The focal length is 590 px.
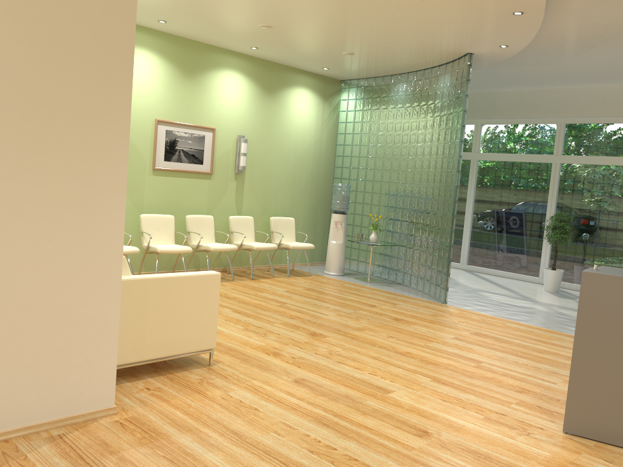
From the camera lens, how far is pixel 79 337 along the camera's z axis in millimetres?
3377

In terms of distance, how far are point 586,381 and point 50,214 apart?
339cm

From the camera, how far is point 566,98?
1022cm

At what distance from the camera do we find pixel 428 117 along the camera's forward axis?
8.81 meters

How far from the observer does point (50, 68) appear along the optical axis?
10.1 feet

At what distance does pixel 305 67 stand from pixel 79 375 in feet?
23.7

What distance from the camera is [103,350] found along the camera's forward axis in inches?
137

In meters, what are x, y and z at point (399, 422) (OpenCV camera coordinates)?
(0.57, 1.22, 3.81)

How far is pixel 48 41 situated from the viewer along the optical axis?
3062 mm

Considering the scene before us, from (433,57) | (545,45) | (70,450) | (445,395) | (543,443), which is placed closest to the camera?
(70,450)

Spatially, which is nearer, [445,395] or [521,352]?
[445,395]

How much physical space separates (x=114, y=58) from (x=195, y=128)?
525 cm

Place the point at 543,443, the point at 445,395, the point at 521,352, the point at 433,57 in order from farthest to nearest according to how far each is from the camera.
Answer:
the point at 433,57
the point at 521,352
the point at 445,395
the point at 543,443

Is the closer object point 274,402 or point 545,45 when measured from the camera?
point 274,402

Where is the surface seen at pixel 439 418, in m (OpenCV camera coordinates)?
(0.86, 1.24, 3.92)

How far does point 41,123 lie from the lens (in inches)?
122

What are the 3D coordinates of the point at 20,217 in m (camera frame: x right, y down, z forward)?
(-1.51, -0.08, 3.07)

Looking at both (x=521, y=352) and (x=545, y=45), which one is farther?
(x=545, y=45)

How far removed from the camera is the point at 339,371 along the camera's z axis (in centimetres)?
473

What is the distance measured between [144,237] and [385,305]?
10.8 ft

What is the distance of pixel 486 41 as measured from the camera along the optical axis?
7.03 metres

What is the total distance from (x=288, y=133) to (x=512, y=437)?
6971mm

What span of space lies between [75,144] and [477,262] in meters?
9.59
